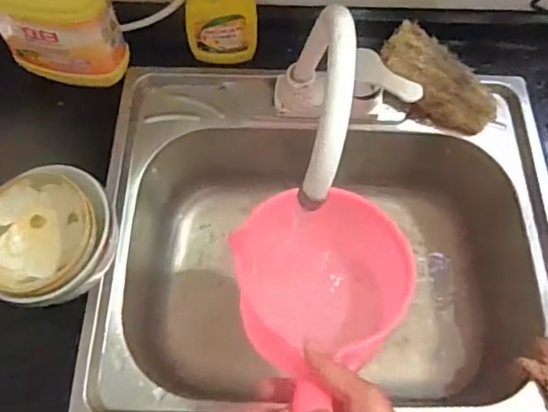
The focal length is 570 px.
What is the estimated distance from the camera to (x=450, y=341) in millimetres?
783

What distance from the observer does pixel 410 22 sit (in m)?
0.684

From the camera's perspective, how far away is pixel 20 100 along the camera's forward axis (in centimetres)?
71.4

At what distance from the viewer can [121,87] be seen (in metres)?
0.702

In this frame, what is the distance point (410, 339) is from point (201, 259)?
291 millimetres

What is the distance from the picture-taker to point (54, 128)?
0.718m

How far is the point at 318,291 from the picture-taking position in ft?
1.996

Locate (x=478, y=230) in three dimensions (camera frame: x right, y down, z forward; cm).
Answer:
(29.0, 2.7, 83.9)

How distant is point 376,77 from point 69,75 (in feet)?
1.179

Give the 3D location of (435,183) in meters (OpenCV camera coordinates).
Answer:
(0.232, -0.038, 0.836)

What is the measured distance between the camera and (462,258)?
840 mm

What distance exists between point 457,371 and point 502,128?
312mm

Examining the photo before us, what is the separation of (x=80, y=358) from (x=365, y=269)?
0.979 feet

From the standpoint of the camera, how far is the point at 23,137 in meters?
0.720

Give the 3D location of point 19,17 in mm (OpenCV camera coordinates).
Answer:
(-278, -206, 586)

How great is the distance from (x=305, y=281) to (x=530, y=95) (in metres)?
0.391

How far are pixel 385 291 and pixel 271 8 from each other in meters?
0.356

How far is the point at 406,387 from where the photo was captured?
79.4 centimetres
